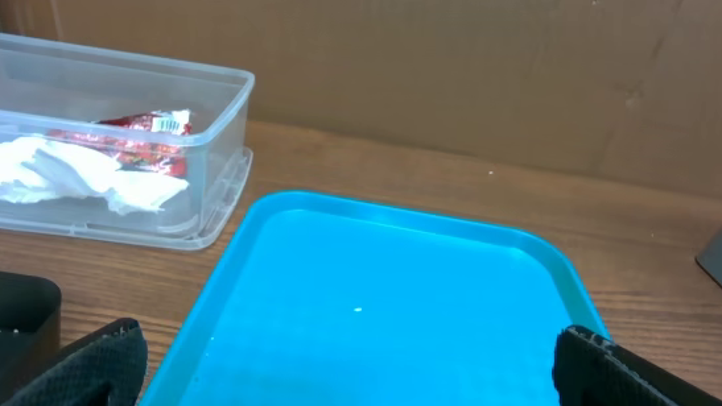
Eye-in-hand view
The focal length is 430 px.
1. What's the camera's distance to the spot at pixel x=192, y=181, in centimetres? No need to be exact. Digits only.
33
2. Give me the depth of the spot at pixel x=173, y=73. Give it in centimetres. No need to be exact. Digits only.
43
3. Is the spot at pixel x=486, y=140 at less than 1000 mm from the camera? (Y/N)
Y
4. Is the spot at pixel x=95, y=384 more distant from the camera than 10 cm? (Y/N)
N
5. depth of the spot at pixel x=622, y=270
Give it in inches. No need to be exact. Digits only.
17
